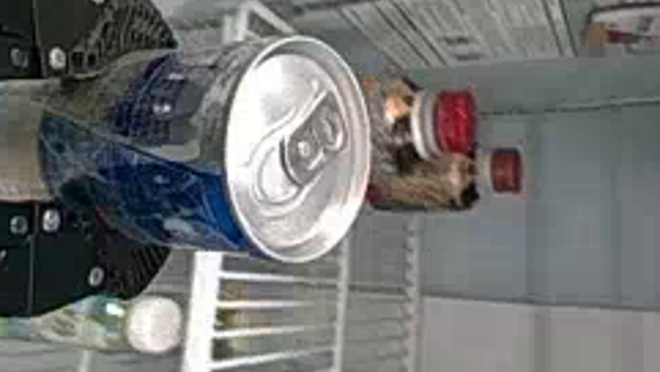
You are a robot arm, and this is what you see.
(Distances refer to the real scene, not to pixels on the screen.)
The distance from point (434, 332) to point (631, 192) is 24.0 centimeters.
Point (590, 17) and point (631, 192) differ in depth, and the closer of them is point (590, 17).
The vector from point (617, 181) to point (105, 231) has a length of 53.0 centimeters.
